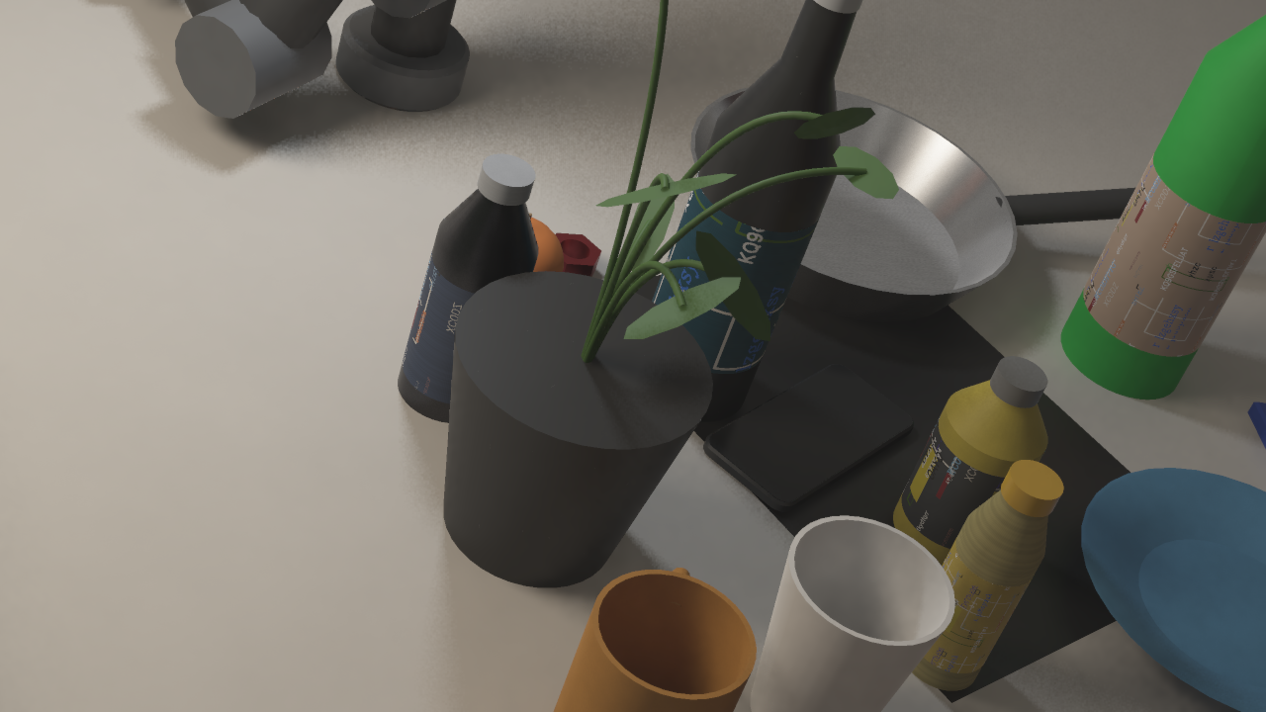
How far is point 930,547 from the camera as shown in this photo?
1254 mm

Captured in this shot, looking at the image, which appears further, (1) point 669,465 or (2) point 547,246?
(2) point 547,246

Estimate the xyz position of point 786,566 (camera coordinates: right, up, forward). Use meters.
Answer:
(0.078, -0.107, 1.069)

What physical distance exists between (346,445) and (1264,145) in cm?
59.7

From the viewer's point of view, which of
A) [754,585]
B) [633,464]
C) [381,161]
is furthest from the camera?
[381,161]

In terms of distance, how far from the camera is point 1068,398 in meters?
1.426

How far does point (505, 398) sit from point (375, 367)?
207mm

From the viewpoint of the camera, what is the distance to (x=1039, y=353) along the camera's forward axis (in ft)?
4.778

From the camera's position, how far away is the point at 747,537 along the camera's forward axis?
1232mm

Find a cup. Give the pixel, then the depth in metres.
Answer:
(860, 596), 1.127 metres

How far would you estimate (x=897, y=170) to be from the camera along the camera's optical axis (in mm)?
1564

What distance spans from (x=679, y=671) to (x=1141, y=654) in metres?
0.333

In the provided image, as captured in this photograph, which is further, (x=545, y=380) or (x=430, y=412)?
(x=430, y=412)

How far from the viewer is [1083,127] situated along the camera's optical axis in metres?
1.719

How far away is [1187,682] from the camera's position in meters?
1.205

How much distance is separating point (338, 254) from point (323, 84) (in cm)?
18.9

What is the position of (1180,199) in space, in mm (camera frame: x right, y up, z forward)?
(352, 101, 1356)

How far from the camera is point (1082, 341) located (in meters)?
1.446
